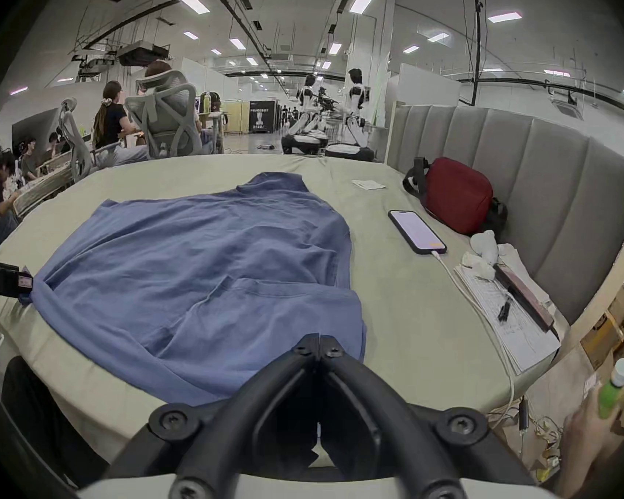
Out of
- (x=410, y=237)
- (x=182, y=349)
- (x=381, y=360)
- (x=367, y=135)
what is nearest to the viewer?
(x=182, y=349)

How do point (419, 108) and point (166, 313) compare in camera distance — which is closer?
point (166, 313)

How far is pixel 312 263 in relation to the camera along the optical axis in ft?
0.925

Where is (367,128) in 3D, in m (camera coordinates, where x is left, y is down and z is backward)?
(-0.827, -1.849, -2.761)

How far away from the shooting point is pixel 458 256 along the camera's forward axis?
0.347 m

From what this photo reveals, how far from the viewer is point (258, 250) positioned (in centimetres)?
29.2

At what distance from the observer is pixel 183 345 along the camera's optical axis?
15.8 centimetres

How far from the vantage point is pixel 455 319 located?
22.3 cm

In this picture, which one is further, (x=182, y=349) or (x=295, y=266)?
(x=295, y=266)

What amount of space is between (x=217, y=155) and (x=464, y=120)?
109.2cm

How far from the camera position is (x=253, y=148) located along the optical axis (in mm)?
3976

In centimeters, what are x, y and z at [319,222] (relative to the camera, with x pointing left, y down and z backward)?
(-1.3, -4.9, -38.0)

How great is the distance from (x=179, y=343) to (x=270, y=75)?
7813 mm

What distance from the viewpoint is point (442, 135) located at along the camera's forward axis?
568 mm

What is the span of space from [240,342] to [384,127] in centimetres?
361.9

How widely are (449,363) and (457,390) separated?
0.034 m

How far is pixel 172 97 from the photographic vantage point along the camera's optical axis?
2.620ft

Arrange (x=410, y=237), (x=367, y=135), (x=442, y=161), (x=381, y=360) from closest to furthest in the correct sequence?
(x=381, y=360) < (x=410, y=237) < (x=442, y=161) < (x=367, y=135)

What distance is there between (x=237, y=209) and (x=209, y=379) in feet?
1.106

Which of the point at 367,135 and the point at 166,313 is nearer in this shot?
the point at 166,313

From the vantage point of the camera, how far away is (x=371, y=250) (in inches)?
13.51

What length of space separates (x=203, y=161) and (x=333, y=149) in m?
2.330

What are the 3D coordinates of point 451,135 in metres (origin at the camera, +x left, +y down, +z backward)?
(-0.463, -0.384, -0.525)
